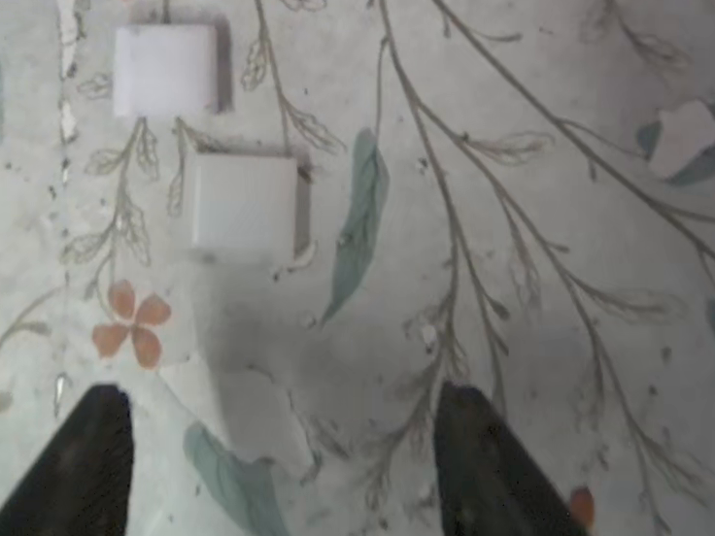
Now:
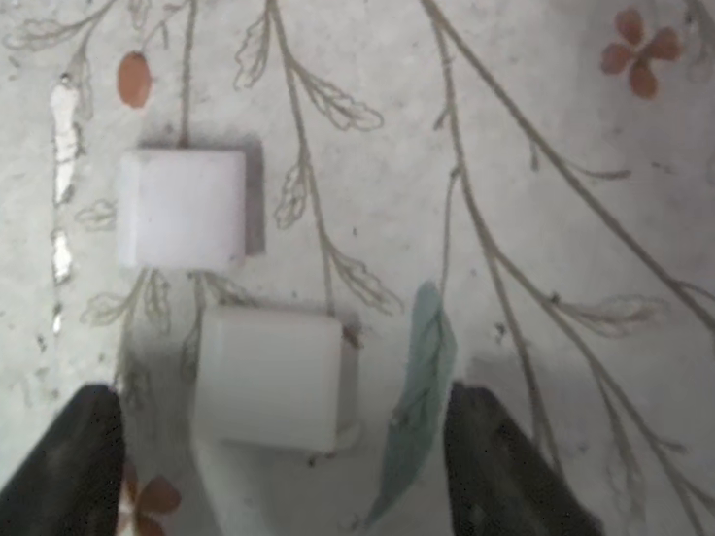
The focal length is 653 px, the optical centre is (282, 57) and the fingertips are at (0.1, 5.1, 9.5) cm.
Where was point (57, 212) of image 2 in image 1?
[63, 85]
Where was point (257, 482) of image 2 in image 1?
[233, 294]
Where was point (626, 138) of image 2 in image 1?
[517, 9]
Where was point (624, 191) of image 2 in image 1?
[516, 51]
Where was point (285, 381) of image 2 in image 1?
[252, 213]
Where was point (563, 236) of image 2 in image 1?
[471, 88]
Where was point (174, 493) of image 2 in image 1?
[165, 307]
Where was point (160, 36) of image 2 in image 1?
out of view
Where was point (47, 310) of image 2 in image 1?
[56, 164]
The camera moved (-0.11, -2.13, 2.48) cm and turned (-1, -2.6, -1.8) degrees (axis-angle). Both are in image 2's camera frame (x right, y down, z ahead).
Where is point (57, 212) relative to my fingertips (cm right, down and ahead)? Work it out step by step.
Same point in image 1: (63, 85)
Lens distortion: small
Without the rotation = (63, 85) rotated by (1, 2.6, 1.8) degrees = (95, 67)
Parallax in y = 67 − 212 = -145 px
Pixels from centre = 67 − 57 = 10 px
Depth = (focal length × move down − pixels from centre × move ahead) / parallax = (653 × (-2.13) − 10 × 2.48) / (-145) = (-1390.89 − 24.8) / (-145) = -1415.69 / (-145) = 9.8 cm
Right of the camera ≈ -3.4 cm
Down from the camera ≈ 2.1 cm
Offset = (right, down, depth) − fingertips = (-3.4, 2.1, 9.8) − (0.1, 5.1, 9.5) = (-3.5, -3.0, 0.3) cm
If I closed now, would that point be between the fingertips? no
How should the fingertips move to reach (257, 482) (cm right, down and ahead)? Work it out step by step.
Same point in image 1: (233, 294)
Lens distortion: small
Without the rotation = (233, 294) rotated by (1, 2.6, 1.8) degrees = (256, 279)
Parallax in y = 279 − 482 = -203 px
Pixels from centre = 279 − 57 = 222 px
Depth = (focal length × move down − pixels from centre × move ahead) / parallax = (653 × (-2.13) − 222 × 2.48) / (-203) = (-1390.89 − 550.56) / (-203) = -1941.45 / (-203) = 9.6 cm
Right of the camera ≈ -0.4 cm
Down from the camera ≈ 5.8 cm
Offset = (right, down, depth) − fingertips = (-0.4, 5.8, 9.6) − (0.1, 5.1, 9.5) = (-0.5, 0.7, 0.1) cm
If I closed now, would that point be between the fingertips? yes
